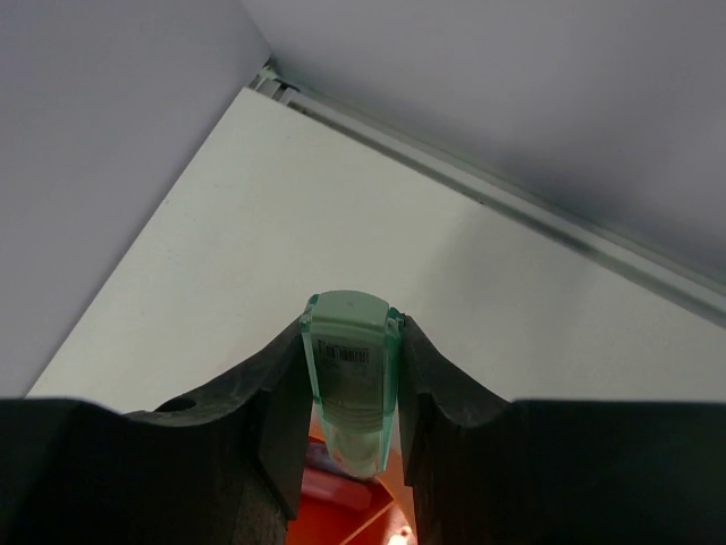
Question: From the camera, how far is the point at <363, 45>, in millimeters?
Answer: 314

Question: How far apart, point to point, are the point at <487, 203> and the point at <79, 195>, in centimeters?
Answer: 29.4

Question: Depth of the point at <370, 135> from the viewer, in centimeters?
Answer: 36.4

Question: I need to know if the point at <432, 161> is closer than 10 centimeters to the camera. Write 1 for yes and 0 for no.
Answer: 0

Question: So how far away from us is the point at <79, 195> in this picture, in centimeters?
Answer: 31.6

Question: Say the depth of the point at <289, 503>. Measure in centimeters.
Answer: 9.2

